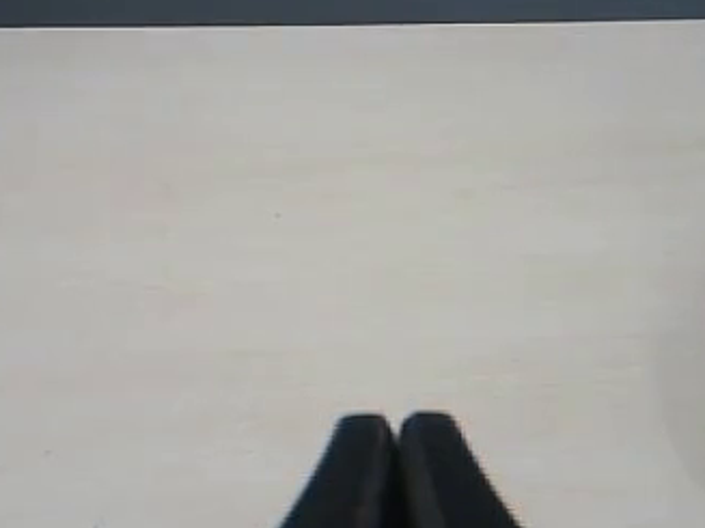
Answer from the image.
**Seen from the camera, which is farther off, the point at (11, 108) or the point at (29, 363)?**
point at (11, 108)

**The point at (302, 386) — depth in centimeters? A rough figure will do. Just the number.**
40

**distance camera the point at (225, 380)
(in centimeters) A rough figure will do. Just the number.**
40

**please estimate depth for the point at (503, 205)
(in centimeters) A rough figure will do. Just the number.**
51

